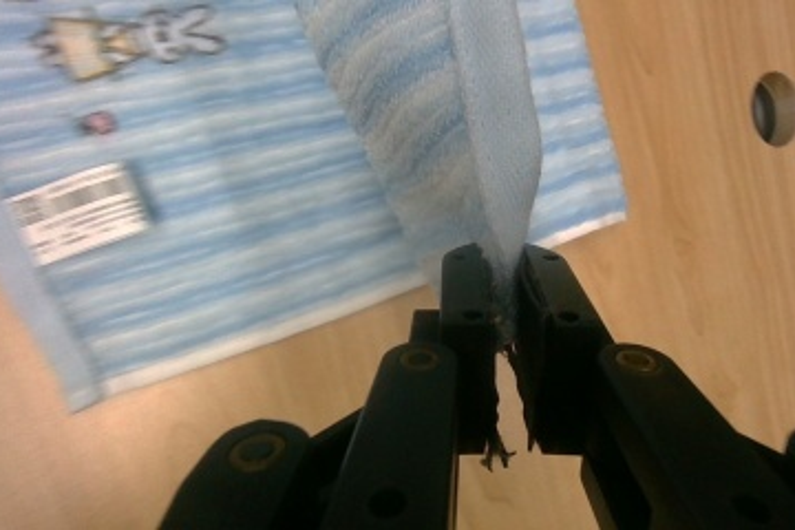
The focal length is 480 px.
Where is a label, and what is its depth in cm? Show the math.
Position in the image: (80, 208)
Edges: (67, 178), (94, 248)
Span in pixels = √((94 − 67)² + (248 − 178)²) = 75 px
Actual span ≈ 2.8 cm
Distance from the camera = focal length × actual span ÷ span in pixels = 480 × 2.8 ÷ 75 = 17.9 cm
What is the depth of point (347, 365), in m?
0.22
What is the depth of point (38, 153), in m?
0.18
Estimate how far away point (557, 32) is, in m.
0.26
